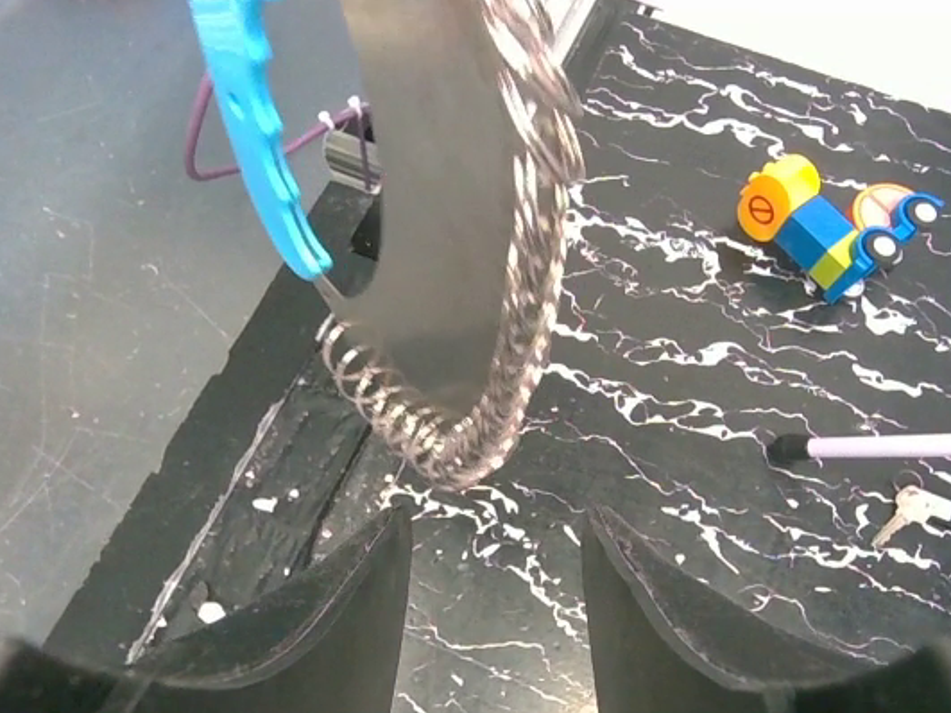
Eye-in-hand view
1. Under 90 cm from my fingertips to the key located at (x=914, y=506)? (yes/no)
Yes
